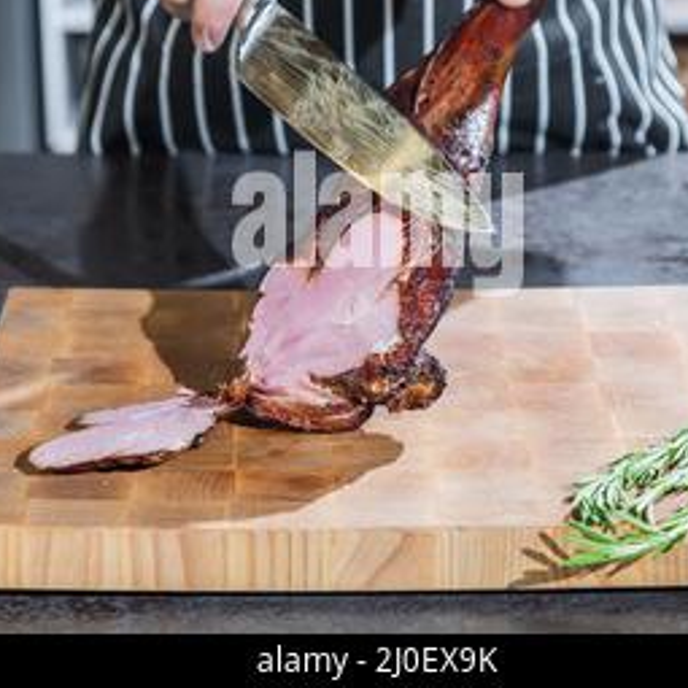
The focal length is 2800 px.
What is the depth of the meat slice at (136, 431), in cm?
130.6
